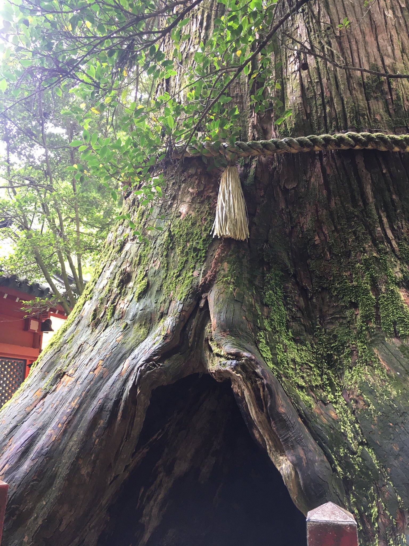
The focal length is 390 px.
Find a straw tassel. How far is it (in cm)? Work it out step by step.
Pixel: (231, 207)
Edges: (229, 165), (232, 238)
Apparent size = √((232 − 229)² + (238 − 165)²) = 73 px
True size ≈ 43.0 cm
Distance from the camera = focal length × true size / apparent size = 390 × 43.0 / 73 = 229.7 cm
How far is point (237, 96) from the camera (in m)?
2.754
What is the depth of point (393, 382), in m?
1.850
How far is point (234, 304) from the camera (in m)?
2.131
